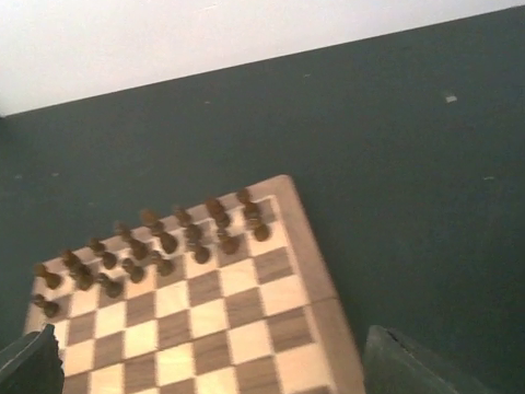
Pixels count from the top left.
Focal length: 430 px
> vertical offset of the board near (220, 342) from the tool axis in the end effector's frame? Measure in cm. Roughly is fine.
Move 17 centimeters down.
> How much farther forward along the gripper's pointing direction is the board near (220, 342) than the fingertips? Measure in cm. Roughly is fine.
About 18 centimeters, forward only.
